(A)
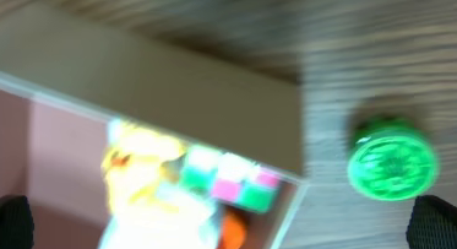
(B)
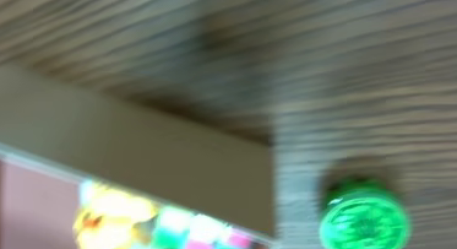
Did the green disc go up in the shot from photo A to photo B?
no
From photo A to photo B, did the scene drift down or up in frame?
down
